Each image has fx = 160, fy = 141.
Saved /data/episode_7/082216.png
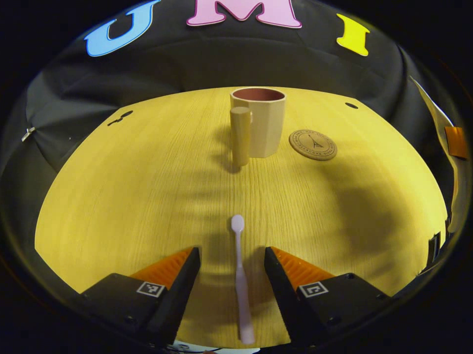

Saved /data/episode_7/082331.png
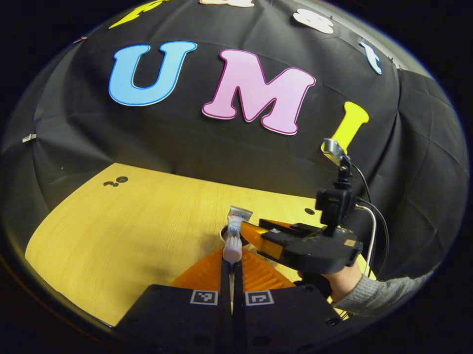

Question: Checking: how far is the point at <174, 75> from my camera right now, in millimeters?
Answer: approximately 388 millimetres

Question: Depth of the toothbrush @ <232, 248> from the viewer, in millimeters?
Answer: approximately 115 millimetres

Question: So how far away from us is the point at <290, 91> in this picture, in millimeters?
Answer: approximately 465 millimetres

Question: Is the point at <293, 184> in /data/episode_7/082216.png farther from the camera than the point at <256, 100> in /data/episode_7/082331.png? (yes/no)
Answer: no

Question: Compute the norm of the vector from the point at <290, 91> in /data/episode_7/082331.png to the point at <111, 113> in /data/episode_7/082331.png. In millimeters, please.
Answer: approximately 681 millimetres

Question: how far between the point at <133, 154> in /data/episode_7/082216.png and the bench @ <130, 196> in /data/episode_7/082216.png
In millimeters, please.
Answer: approximately 119 millimetres

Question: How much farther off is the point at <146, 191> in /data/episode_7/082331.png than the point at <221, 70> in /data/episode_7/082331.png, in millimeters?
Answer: approximately 107 millimetres

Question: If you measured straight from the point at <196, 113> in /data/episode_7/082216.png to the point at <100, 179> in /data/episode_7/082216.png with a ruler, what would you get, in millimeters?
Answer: approximately 285 millimetres

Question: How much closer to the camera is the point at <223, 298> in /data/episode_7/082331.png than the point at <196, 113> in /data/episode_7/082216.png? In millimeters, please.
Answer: 297 millimetres

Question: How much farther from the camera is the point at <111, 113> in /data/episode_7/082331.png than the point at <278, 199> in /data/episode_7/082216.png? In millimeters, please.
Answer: 230 millimetres

